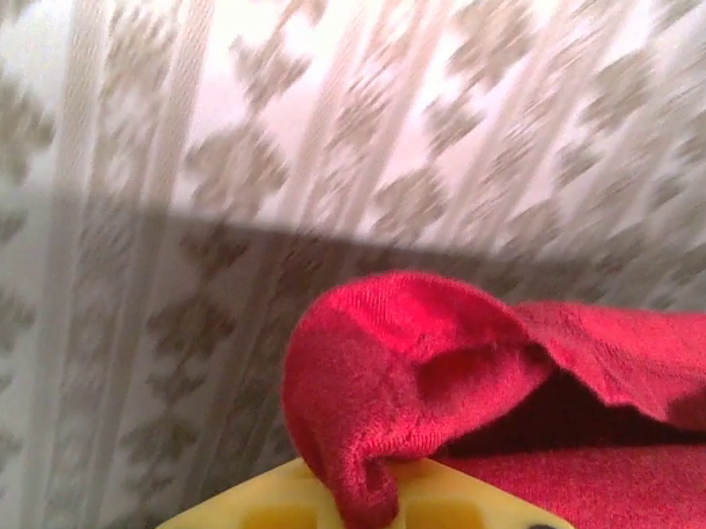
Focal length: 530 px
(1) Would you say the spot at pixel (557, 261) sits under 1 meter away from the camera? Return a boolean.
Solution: True
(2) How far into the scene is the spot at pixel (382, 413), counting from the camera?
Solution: From the lens, the spot at pixel (382, 413) is about 0.071 meters away.
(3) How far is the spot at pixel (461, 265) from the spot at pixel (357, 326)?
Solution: From the spot at pixel (461, 265) to the spot at pixel (357, 326) it is 0.404 meters.
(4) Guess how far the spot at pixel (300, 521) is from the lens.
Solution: In this image, the depth of the spot at pixel (300, 521) is roughly 0.071 meters.
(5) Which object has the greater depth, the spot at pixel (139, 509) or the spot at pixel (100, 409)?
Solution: Of the spot at pixel (139, 509) and the spot at pixel (100, 409), the more remote from the camera is the spot at pixel (139, 509).
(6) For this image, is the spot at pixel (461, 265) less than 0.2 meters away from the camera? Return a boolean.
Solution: False
